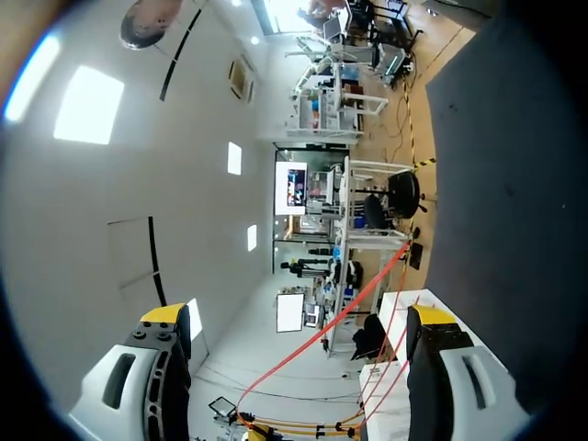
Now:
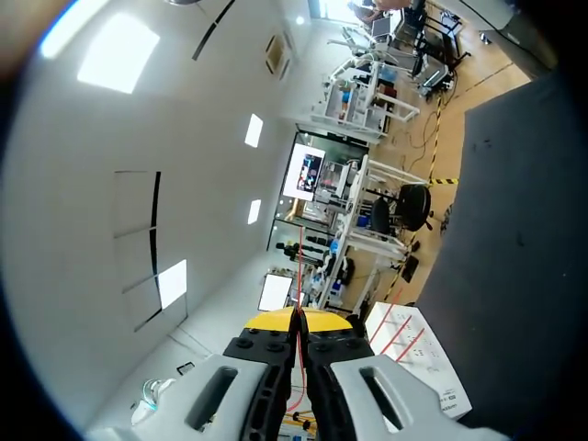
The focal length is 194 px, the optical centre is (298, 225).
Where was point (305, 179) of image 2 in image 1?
[293, 194]
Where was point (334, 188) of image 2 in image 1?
[324, 197]
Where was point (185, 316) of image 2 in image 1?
[206, 354]
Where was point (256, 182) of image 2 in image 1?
[247, 208]
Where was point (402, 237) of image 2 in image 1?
[401, 227]
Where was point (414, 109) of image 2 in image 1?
[383, 100]
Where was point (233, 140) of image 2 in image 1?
[215, 172]
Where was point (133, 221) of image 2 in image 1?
[136, 269]
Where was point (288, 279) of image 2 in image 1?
[300, 296]
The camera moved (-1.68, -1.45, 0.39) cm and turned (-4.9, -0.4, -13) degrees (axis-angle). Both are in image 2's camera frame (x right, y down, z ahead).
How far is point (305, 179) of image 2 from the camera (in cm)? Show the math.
Same point in image 1: (293, 194)
Lens distortion: small
Corrected for the turn = (293, 194) rotated by (4.9, 0.4, 13) degrees = (303, 177)
Disparity in x = 303 - 305 = -2 px, too small to triangulate
Depth ≈ 215.4 cm
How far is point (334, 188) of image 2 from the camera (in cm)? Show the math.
Same point in image 1: (324, 197)
Lens distortion: small
Corrected for the turn = (324, 197) rotated by (4.9, 0.4, 13) degrees = (333, 187)
Disparity in x = 333 - 334 = -1 px, too small to triangulate
Depth ≈ 219.4 cm
